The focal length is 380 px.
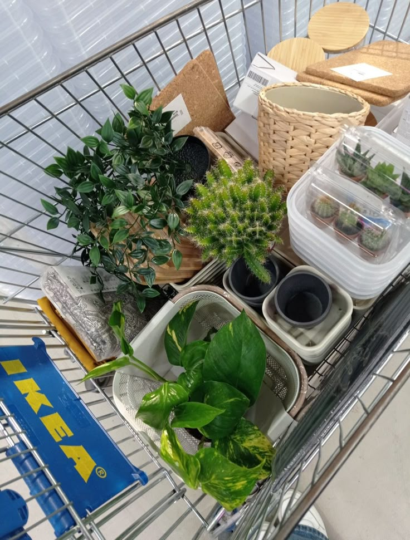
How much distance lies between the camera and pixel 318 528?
41.3 inches

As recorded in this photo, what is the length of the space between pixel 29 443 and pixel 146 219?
444 mm

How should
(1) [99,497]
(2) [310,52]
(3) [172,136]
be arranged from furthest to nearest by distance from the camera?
(2) [310,52] > (3) [172,136] > (1) [99,497]

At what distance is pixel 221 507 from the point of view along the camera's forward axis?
2.57ft

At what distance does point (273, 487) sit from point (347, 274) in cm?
37

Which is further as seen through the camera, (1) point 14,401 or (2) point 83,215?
(2) point 83,215

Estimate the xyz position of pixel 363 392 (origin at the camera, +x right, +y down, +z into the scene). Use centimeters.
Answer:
(23, 18, 56)

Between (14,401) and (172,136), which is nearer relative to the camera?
(14,401)

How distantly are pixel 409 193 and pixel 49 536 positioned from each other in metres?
1.31

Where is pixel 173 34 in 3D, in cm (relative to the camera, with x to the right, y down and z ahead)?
(-9, -64, 104)

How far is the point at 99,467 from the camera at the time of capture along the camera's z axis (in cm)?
64

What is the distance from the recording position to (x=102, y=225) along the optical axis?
774mm

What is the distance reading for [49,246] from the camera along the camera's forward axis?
1188mm

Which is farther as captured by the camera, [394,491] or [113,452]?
[394,491]

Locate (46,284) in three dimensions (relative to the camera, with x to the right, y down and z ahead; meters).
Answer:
(-0.37, 0.03, 0.90)

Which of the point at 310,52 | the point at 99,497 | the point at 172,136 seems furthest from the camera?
the point at 310,52

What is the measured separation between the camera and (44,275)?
3.00ft

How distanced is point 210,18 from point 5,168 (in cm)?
70

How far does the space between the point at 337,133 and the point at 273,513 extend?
67cm

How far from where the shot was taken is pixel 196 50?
1.13 m

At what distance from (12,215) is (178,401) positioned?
728 mm

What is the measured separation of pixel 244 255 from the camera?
71 cm

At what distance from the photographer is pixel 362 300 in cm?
76
